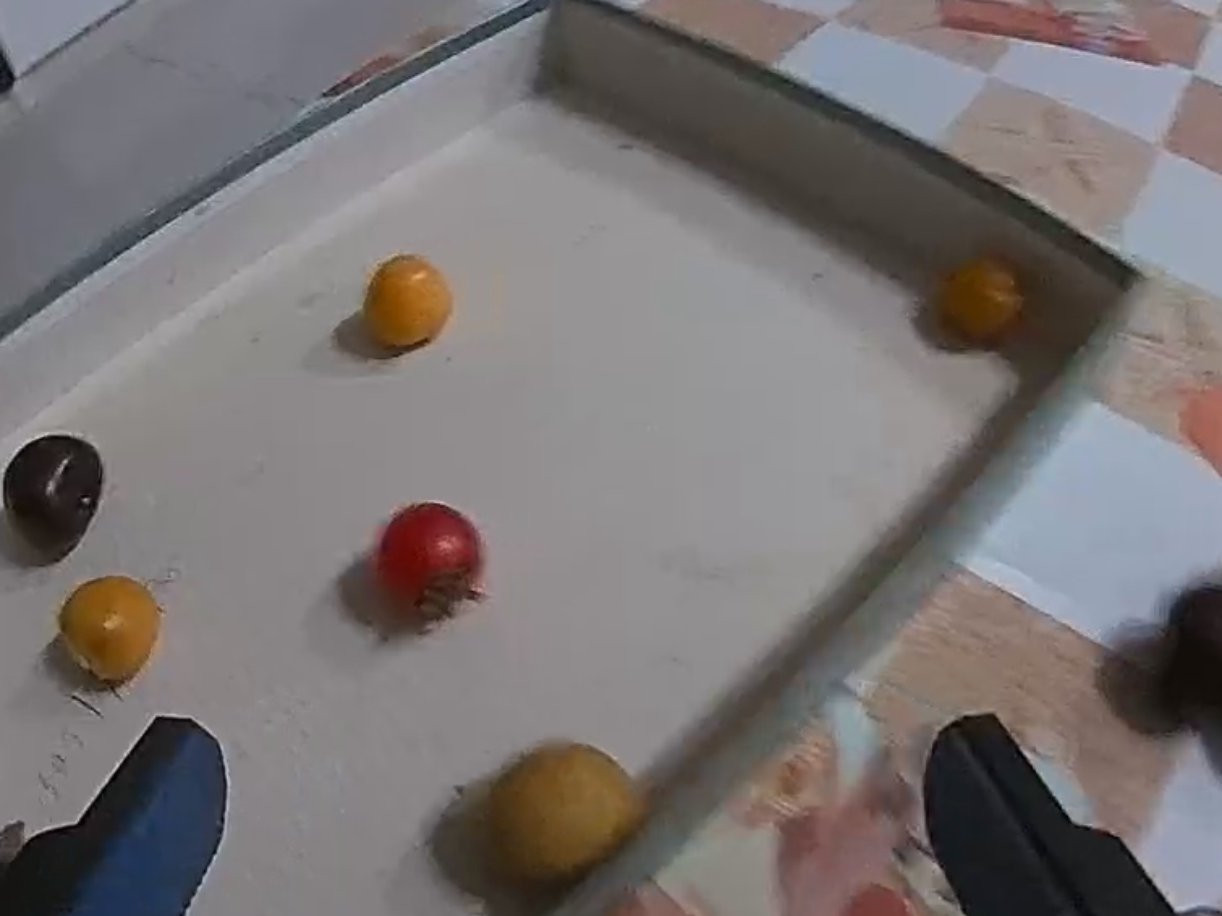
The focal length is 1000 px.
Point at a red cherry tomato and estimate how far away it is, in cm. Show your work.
Location: (429, 562)
Opposite edges: (382, 588), (475, 530)
Apparent span = √((475 − 382)² + (588 − 530)²) = 110 px
Real span ≈ 2.2 cm
Distance from the camera = focal length × real span / apparent span = 1000 × 2.2 / 110 = 20.0 cm
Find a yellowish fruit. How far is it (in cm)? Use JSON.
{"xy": [564, 803], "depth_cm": 15.6}
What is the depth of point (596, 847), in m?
0.15
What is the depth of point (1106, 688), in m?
0.18
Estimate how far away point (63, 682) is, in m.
0.20
